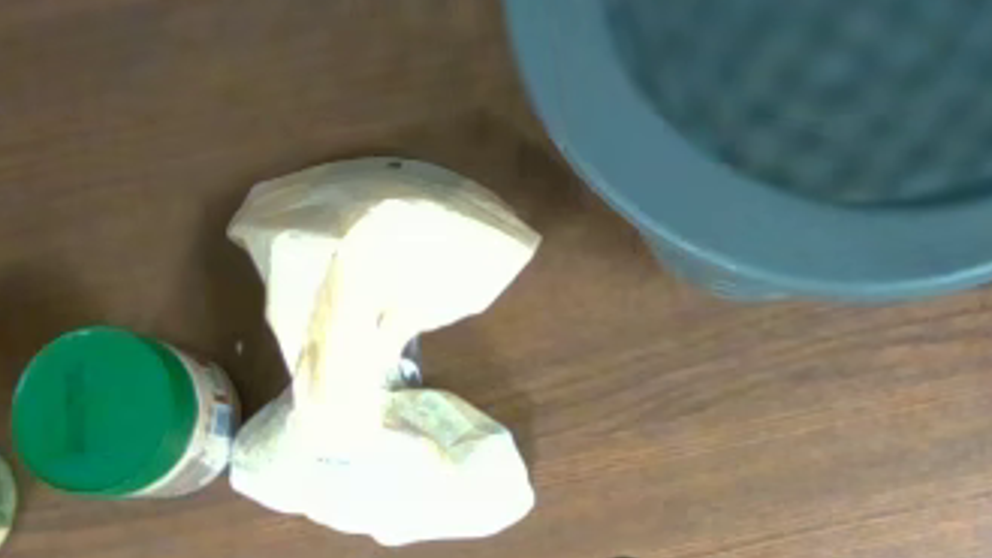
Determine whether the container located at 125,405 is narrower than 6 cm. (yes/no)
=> no
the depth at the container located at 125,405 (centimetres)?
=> 38.2 cm
